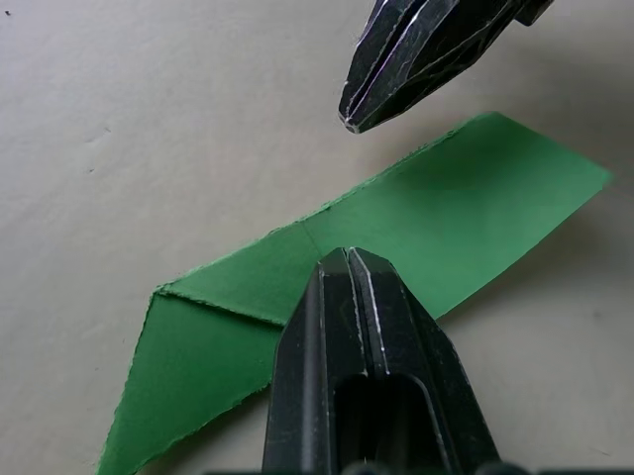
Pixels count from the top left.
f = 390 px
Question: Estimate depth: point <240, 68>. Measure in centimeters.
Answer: Estimated at 14.0 cm.

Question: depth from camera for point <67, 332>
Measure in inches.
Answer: About 3.8 in.

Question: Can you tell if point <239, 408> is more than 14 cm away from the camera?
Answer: no

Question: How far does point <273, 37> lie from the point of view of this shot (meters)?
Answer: It's 0.148 m away.

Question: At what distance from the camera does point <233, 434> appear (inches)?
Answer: Its depth is about 3.3 in.

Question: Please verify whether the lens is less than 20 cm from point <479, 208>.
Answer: yes

